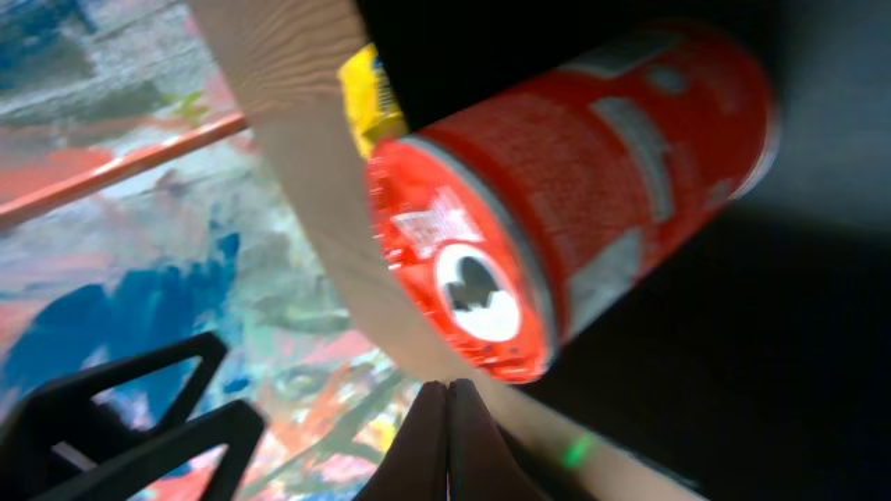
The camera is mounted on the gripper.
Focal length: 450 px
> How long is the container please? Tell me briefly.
That's around 11.4 centimetres.
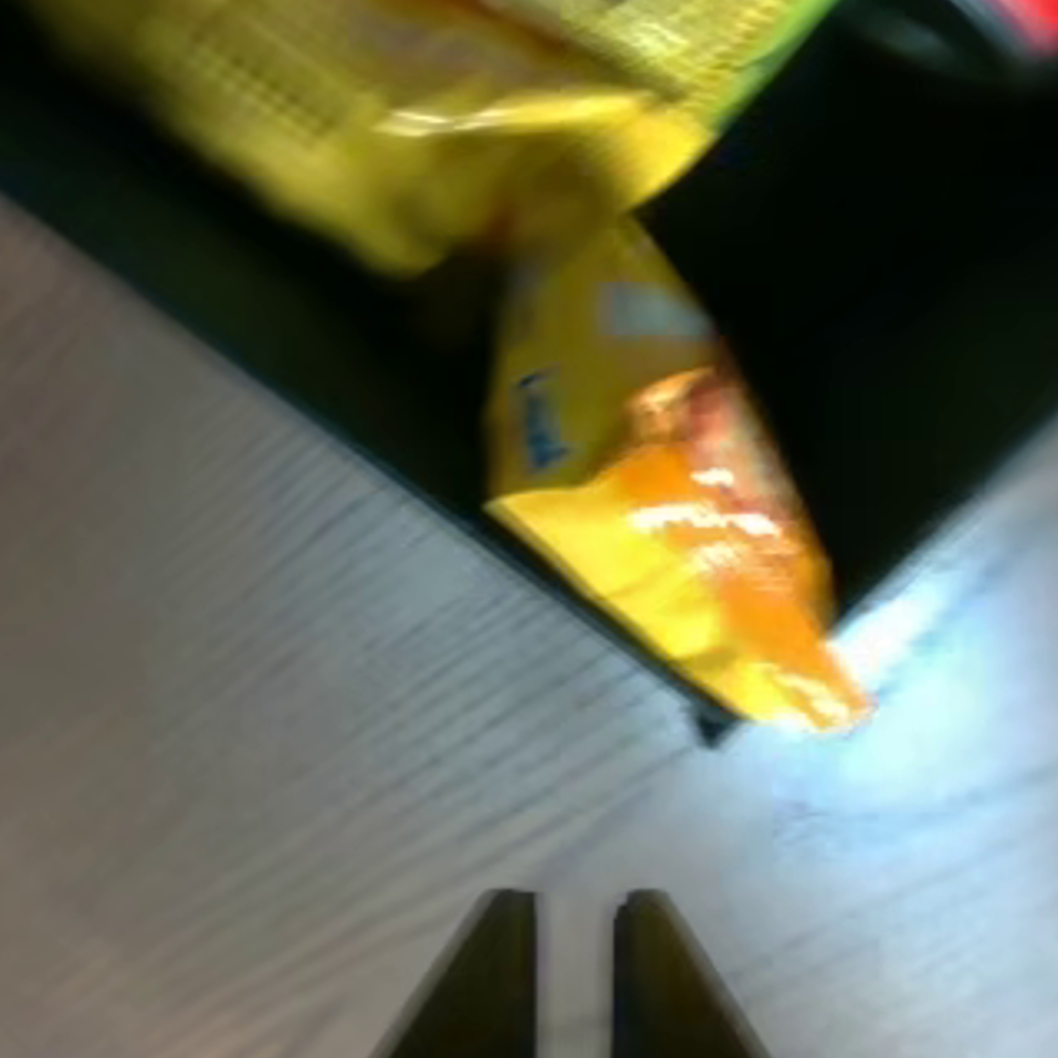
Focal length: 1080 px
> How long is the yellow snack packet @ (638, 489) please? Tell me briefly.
That's around 7.3 centimetres.
